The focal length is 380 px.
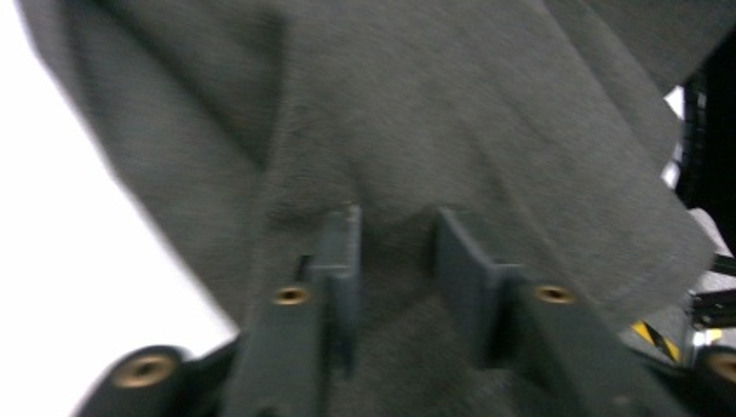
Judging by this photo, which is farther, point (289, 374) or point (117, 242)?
point (117, 242)

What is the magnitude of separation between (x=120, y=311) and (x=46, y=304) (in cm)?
2.3

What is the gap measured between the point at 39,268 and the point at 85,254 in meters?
0.014

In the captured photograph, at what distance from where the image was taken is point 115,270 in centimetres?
14.1

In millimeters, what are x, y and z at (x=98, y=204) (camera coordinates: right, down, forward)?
(-106, -2, 147)

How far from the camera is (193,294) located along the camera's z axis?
5.50 inches

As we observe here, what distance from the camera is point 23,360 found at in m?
0.123

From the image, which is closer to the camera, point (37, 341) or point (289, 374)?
point (289, 374)

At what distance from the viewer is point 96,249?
5.56 inches

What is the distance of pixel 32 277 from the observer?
13.2 centimetres

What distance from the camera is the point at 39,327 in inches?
5.01

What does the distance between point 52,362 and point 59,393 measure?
10 mm

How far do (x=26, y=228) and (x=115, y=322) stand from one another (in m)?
0.048

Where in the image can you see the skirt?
(434, 113)

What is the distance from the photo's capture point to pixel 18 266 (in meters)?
0.132

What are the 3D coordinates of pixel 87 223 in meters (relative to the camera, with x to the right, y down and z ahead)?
(-0.108, 0.006, 0.143)

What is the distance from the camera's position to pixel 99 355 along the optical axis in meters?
0.130

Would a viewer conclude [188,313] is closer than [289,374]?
No
